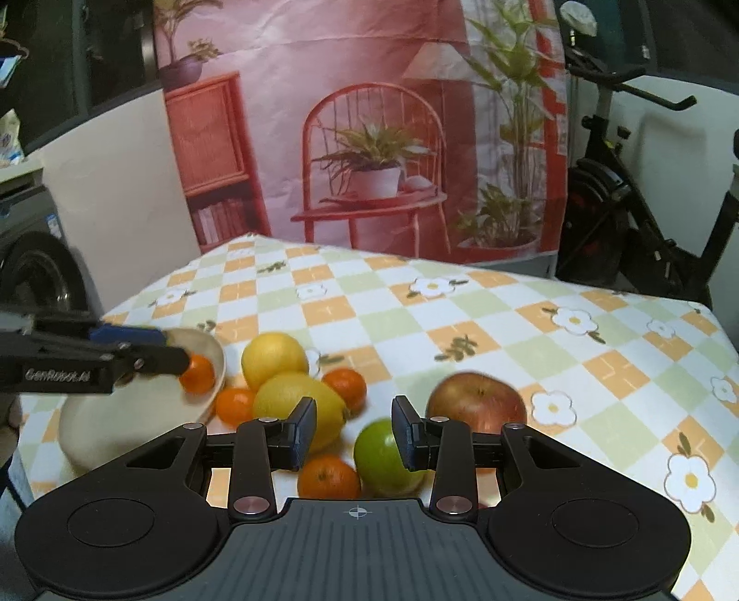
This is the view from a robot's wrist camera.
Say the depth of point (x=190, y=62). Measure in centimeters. That's 62.0 cm.
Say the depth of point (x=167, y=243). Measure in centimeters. That's 114.5 cm.
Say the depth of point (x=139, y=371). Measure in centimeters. That's 17.5 cm.
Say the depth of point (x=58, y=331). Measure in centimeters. That's 17.0 cm.
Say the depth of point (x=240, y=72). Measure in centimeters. That's 67.3 cm.
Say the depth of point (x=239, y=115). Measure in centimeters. That's 73.6 cm.
